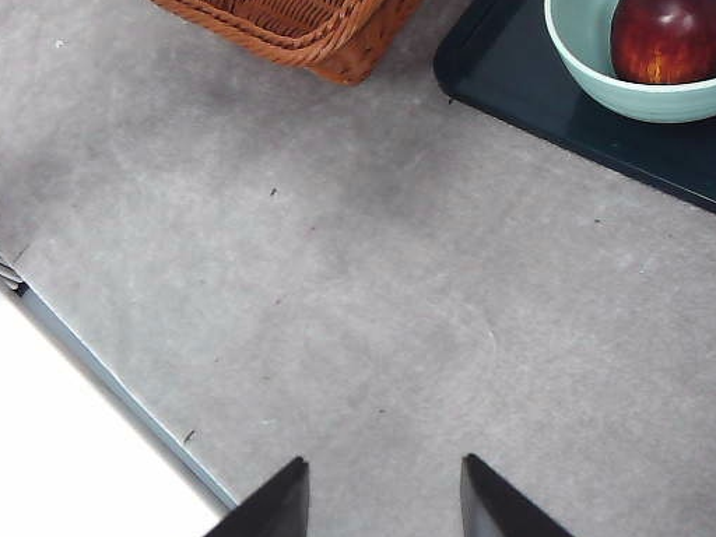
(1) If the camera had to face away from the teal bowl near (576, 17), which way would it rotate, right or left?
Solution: left
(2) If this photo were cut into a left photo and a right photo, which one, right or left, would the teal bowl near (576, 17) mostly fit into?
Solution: right
